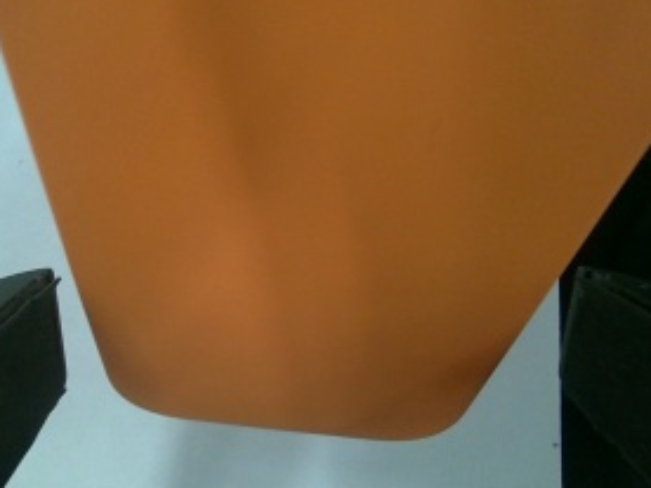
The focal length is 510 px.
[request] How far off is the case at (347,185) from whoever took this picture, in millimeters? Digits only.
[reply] 63
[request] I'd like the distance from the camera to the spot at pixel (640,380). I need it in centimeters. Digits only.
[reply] 7.8
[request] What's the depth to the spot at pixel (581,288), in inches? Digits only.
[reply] 3.6
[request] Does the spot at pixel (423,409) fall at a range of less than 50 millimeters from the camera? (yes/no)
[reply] no
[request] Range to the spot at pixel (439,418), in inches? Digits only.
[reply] 4.2
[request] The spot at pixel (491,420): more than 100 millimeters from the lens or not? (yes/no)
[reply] yes
